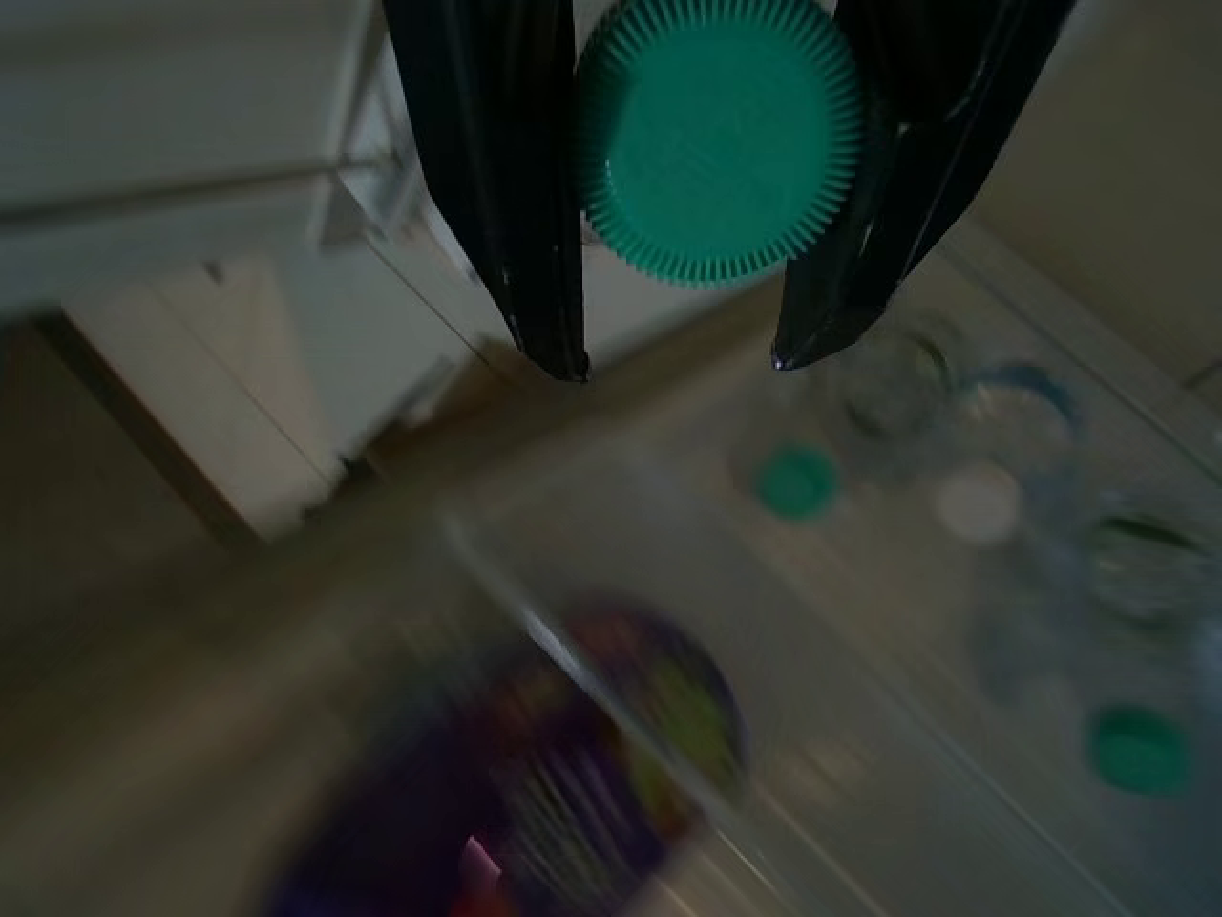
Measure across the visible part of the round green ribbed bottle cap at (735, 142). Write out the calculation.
Actual size: about 2.6 cm
Opposite edges: (575, 142), (858, 142)
Apparent size = 858 - 575 = 283 px
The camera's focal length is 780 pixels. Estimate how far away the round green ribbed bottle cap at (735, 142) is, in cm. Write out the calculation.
Depth = focal length * actual size / apparent size = 780 * 2.6 / 283 = 7.2 cm
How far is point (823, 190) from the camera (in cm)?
7.5
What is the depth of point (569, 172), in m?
0.075
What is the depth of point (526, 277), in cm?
8.6
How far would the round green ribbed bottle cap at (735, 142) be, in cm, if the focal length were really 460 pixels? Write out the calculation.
Depth = focal length * actual size / apparent size = 460 * 2.6 / 283 = 4.2 cm
